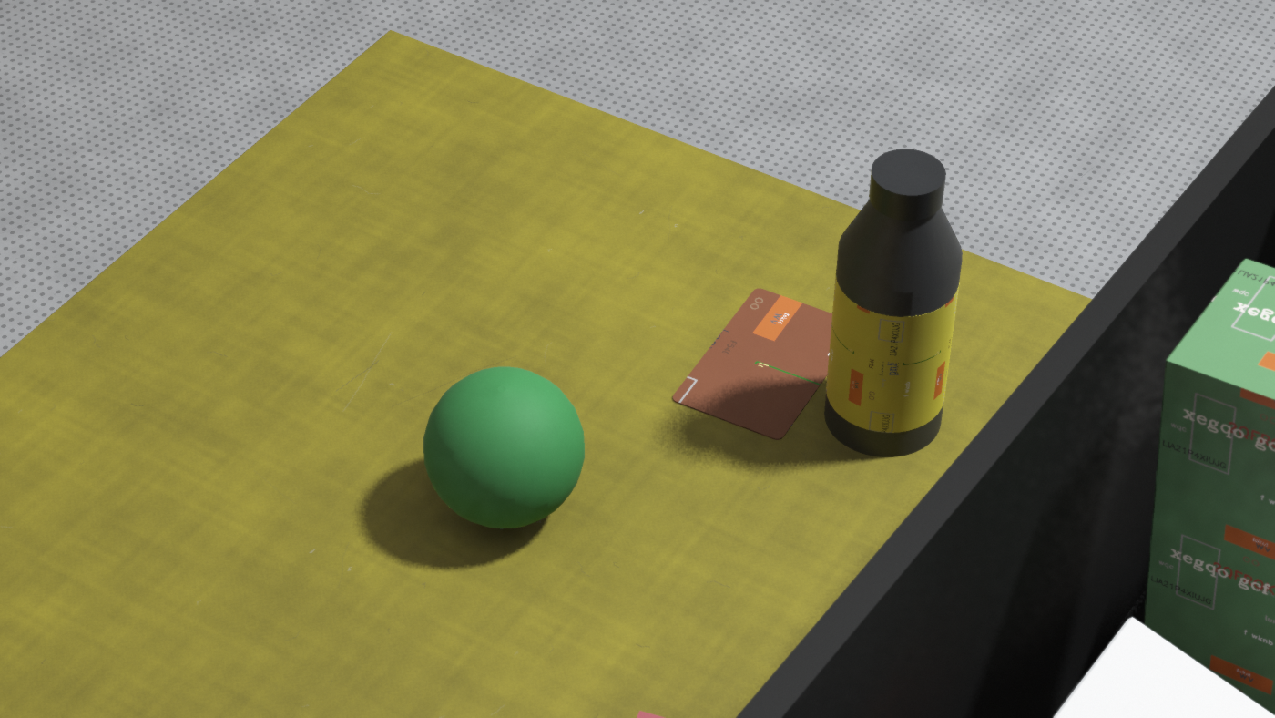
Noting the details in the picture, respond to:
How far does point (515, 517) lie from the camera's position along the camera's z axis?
1.013 m

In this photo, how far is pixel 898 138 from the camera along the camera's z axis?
99.40 inches

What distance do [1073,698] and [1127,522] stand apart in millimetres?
208

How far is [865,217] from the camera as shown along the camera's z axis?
1015mm

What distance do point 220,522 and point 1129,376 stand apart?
1.297 ft

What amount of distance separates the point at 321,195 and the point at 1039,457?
0.501m

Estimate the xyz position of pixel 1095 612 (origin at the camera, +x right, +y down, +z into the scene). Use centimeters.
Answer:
(17.6, 9.7, 95.9)

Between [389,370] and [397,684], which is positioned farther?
[389,370]

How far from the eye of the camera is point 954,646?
810 millimetres

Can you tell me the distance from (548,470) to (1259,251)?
29.1 cm

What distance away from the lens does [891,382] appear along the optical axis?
1046 mm

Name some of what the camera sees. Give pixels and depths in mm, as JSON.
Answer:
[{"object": "ball", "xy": [504, 447], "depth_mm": 998}]

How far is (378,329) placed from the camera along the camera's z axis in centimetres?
113.3

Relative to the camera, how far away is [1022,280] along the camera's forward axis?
1.163 metres

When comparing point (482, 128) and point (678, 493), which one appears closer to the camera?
point (678, 493)

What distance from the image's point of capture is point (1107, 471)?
0.887m

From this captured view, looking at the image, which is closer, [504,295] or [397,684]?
[397,684]

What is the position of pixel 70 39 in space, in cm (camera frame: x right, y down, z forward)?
(-59.9, -33.7, 263.5)
